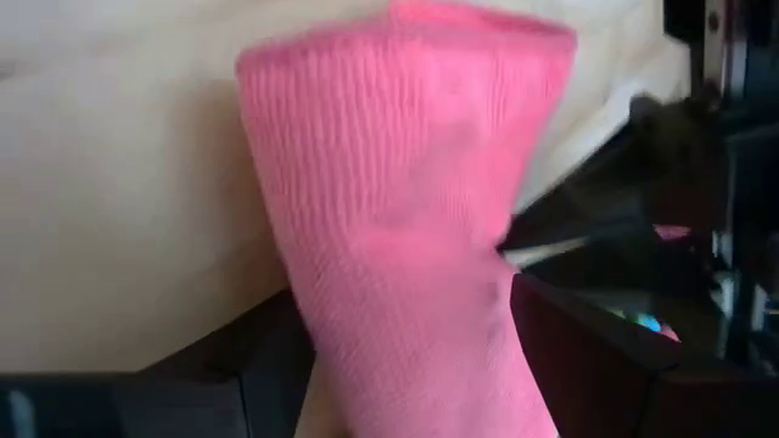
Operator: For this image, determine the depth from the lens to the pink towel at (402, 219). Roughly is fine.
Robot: 9 cm
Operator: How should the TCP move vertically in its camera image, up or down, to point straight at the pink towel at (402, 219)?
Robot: up
